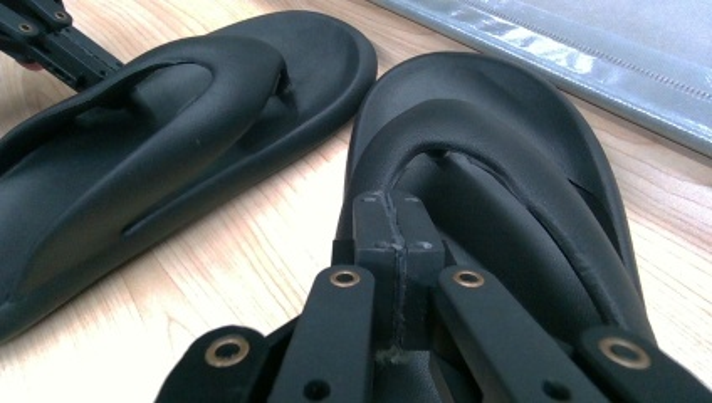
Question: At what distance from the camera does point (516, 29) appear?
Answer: 21 cm, roughly.

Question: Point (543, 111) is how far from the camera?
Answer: Point (543, 111) sits about 17 cm away.

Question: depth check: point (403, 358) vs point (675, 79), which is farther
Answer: Point (675, 79), I'd say.

